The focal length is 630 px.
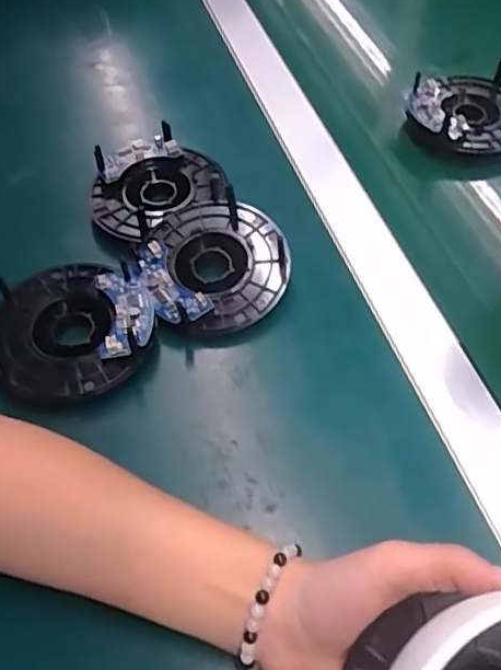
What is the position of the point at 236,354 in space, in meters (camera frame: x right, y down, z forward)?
(-0.009, 0.012, 0.402)

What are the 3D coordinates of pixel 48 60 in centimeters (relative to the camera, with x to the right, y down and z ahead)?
(-21.8, -29.6, 67.3)

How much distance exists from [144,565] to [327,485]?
113 mm

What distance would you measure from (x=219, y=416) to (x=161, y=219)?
0.15m

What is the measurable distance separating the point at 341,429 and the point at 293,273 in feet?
0.37

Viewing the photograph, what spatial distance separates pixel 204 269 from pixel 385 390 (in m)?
0.14

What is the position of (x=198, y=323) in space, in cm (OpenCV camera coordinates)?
(-3.3, -0.7, 40.0)

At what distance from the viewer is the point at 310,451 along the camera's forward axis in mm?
360

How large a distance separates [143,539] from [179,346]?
6.27 inches

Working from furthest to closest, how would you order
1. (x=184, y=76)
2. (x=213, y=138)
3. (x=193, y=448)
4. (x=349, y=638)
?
(x=184, y=76) → (x=213, y=138) → (x=193, y=448) → (x=349, y=638)

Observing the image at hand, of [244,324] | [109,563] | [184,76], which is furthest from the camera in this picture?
[184,76]

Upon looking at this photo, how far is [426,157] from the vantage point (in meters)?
0.52

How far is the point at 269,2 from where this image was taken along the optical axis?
0.73 meters

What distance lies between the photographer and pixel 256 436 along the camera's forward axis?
36.8cm

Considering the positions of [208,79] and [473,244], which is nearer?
[473,244]

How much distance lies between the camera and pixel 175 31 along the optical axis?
0.62 m

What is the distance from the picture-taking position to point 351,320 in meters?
0.41

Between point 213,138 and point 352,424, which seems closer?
point 352,424

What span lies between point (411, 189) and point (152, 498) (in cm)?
36.9

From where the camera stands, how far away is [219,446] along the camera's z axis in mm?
364

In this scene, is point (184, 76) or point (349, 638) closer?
point (349, 638)

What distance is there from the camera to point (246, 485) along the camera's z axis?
13.77 inches

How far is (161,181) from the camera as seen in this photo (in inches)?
18.78
